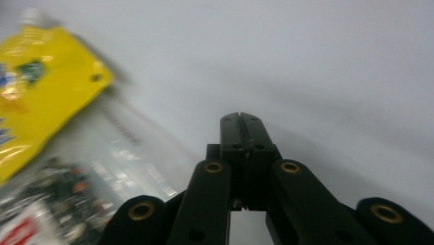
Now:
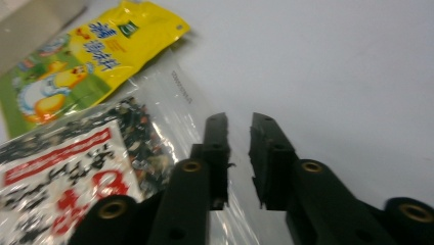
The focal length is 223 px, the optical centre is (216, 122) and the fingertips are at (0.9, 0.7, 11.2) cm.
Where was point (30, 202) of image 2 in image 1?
out of view
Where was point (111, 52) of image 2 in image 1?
[4, 115]
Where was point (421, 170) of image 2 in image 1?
out of view
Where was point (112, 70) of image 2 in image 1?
[1, 152]
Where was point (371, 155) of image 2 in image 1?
out of view
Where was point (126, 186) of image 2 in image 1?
out of view
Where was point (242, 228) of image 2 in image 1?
out of view
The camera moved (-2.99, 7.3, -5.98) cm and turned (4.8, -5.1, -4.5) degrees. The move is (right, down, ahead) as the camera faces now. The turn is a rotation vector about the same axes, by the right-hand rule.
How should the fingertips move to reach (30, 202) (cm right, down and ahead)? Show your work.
Same point in image 1: out of view, so can't triangulate
Depth ≈ 14.5 cm
Right of the camera = (x - centre x) · depth / focal length = (30 - 216) · 14.5 / 223 = -12.1 cm
Down from the camera = (y - centre y) · depth / focal length = (202 - 122) · 14.5 / 223 = 5.2 cm
From the fingertips = (right, down, depth) - fingertips = (-12.1, 5.2, 14.5) - (0.9, 0.7, 11.2) = (-13.0, 4.5, 3.3) cm
Between the fingers? no
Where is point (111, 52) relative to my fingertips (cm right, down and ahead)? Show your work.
Same point in image 1: (4, 115)
Lens distortion: small
With the camera's turn undone = (4, 115) rotated by (-4.8, 5.1, 4.5) degrees = (40, 119)
Disparity in x = 40 - 111 = -71 px
Pixels from centre = 40 - 216 = -176 px
Depth = (focal length · move right - pixels from centre · move ahead) / disparity = (223 · (-2.99) - (-176) · (-5.98)) / (-71) = (-666.77 - 1052.48) / (-71) = -1719.25 / (-71) = 24.2 cm
Right of the camera = (x - centre x) · depth / focal length = (111 - 216) · 24.2 / 223 = -11.4 cm
Down from the camera = (y - centre y) · depth / focal length = (52 - 122) · 24.2 / 223 = -7.6 cm
From the fingertips = (right, down, depth) - fingertips = (-11.4, -7.6, 24.2) - (0.9, 0.7, 11.2) = (-12.3, -8.3, 13.0) cm
Between the fingers? no
